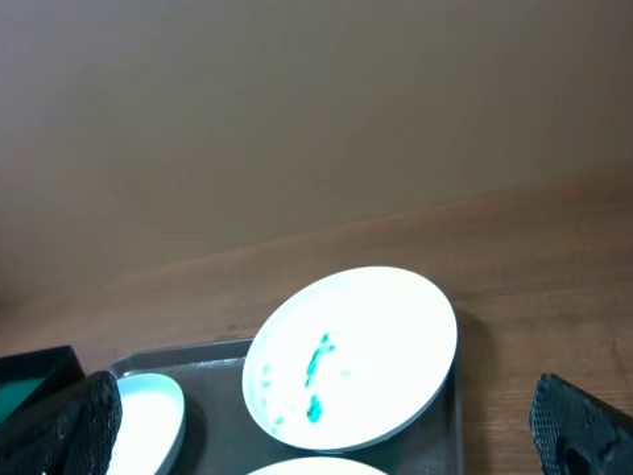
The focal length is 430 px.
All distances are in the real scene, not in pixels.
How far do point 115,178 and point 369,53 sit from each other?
461 mm

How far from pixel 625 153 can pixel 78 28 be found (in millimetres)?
745

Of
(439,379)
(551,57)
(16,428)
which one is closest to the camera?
(16,428)

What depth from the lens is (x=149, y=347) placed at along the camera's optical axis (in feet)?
1.754

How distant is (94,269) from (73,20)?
1.467 ft

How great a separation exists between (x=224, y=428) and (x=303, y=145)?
15.22 inches

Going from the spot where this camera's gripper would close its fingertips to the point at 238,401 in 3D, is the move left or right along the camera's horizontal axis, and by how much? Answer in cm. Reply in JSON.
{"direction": "left", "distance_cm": 7.2}

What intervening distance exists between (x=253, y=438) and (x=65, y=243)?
659mm

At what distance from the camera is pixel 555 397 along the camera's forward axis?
8.5 cm

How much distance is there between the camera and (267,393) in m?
0.356

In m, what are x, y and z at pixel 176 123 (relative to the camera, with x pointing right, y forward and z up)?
(-0.208, 0.638, 0.170)

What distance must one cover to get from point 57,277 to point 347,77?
2.337 feet

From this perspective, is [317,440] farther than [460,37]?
No

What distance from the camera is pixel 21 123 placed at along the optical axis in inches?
27.68

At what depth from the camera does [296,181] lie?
639mm

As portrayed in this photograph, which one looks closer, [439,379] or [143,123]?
[439,379]

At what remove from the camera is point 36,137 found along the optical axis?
2.333 feet

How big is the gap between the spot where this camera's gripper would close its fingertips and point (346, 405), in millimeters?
249

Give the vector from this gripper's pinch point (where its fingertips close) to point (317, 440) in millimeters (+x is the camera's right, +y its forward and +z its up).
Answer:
(-1, 210, -110)

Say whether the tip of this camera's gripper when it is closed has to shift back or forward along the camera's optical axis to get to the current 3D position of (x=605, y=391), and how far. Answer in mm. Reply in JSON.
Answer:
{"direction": "forward", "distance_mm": 173}

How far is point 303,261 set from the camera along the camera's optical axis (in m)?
0.595

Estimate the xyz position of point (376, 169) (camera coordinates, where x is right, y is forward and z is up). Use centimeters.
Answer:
(8.5, 60.0, 9.6)

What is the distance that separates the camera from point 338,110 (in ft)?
1.874

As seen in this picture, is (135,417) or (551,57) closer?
(135,417)

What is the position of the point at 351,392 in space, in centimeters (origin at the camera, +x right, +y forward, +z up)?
(2.7, 33.4, -12.1)

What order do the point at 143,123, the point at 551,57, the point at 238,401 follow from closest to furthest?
the point at 238,401 → the point at 551,57 → the point at 143,123

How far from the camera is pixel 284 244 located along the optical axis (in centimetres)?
67.3
